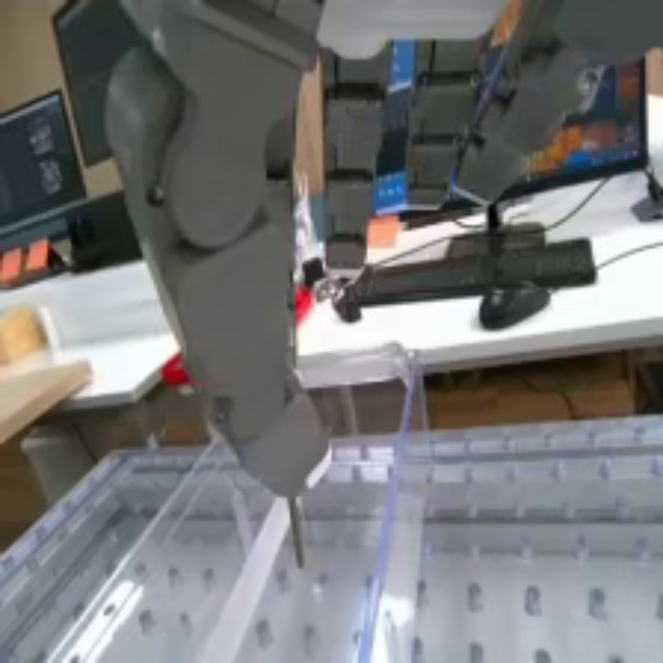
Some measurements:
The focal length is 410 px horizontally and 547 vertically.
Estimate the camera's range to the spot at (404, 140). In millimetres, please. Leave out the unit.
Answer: 895
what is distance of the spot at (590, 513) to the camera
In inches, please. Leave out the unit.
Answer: 8.1
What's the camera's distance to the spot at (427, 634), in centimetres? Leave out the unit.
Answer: 18.0
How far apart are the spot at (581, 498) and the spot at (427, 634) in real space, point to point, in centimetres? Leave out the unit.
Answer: 10.3
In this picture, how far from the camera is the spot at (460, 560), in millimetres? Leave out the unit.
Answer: 207
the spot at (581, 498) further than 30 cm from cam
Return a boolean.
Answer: false
